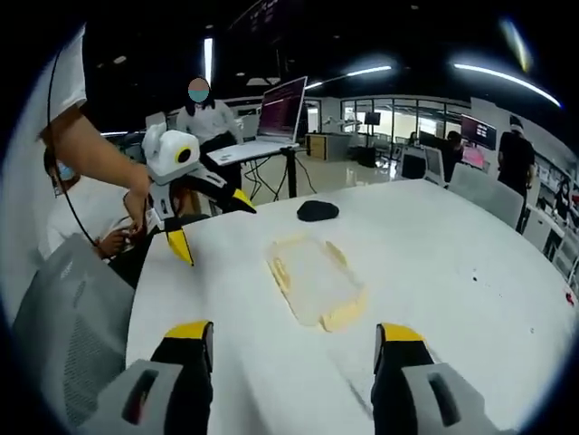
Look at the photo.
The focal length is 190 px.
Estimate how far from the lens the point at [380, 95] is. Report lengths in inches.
152.5 inches
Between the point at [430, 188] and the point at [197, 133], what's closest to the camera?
The point at [430, 188]
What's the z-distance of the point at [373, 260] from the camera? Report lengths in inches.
12.4 inches
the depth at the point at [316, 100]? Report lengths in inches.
191.6 inches
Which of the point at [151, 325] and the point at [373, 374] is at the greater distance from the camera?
The point at [151, 325]
